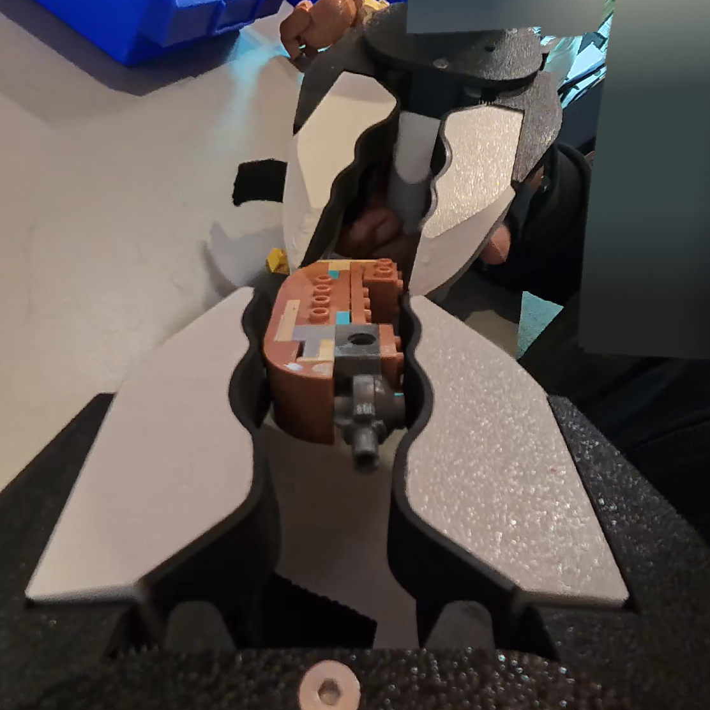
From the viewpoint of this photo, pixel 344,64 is 19.9cm away.
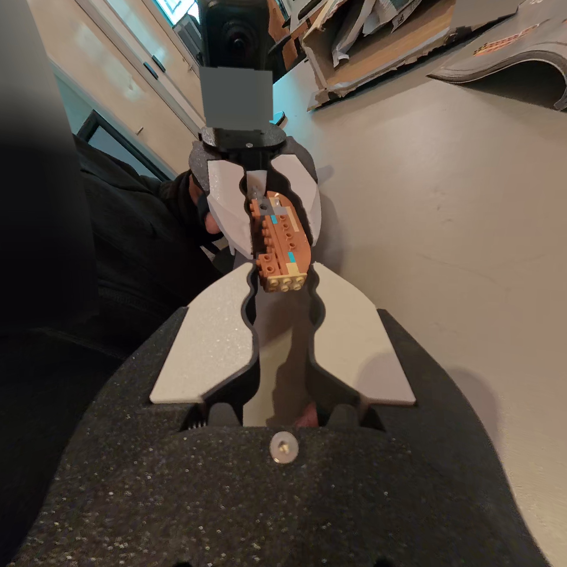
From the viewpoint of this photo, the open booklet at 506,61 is 18.6cm away.
